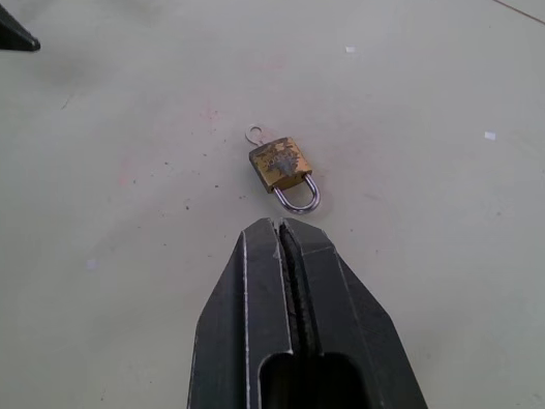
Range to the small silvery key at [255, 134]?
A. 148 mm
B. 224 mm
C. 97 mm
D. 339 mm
B
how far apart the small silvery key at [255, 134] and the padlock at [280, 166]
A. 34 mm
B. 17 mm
A
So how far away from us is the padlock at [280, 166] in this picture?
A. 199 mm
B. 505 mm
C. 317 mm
A
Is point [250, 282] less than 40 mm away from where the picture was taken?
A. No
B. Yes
A
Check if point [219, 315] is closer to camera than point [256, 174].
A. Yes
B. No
A
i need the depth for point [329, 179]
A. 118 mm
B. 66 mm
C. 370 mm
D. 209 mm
D
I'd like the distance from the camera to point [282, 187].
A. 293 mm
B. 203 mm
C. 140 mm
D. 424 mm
B
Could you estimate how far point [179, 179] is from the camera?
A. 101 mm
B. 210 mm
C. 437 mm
B
